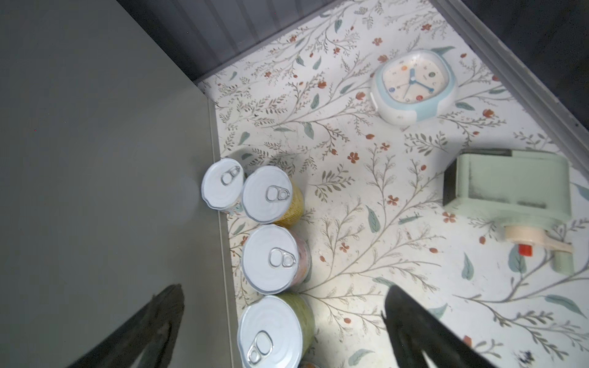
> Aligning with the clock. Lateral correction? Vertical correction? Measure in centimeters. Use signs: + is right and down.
+18.6, -6.4
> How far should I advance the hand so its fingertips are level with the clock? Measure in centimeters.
24.6
